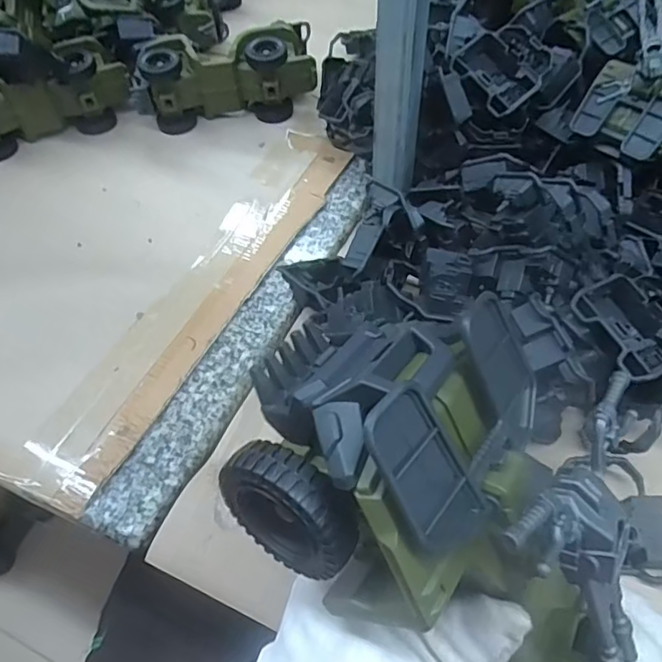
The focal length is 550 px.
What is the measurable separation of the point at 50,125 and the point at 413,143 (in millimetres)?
433

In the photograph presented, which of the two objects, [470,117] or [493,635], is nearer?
[493,635]

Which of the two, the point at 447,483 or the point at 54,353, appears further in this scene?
the point at 54,353

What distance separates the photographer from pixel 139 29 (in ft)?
2.12

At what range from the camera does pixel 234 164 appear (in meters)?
0.59

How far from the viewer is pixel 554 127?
1.621 feet

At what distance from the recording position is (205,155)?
0.61 meters

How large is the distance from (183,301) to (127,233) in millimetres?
106

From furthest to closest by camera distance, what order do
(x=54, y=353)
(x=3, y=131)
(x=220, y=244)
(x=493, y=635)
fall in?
(x=3, y=131)
(x=220, y=244)
(x=54, y=353)
(x=493, y=635)

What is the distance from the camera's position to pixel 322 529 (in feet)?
0.48

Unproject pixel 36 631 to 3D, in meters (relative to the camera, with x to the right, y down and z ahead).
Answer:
(-0.565, 0.577, 1.065)

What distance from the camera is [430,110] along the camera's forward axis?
1.555 ft

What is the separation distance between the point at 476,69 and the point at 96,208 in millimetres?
378

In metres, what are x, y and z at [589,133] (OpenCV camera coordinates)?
(0.201, -0.154, 0.432)

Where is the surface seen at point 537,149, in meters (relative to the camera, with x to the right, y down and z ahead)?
(0.189, -0.166, 0.506)

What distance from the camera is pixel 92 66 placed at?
610 mm

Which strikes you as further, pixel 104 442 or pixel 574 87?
pixel 574 87

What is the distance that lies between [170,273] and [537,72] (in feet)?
1.19

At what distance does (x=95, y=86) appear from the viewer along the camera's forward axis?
24.93 inches

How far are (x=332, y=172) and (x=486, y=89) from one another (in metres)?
0.18

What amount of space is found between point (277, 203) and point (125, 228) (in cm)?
14.8

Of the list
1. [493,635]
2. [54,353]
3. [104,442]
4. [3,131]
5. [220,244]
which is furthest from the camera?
[3,131]

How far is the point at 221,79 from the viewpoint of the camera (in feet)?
2.09
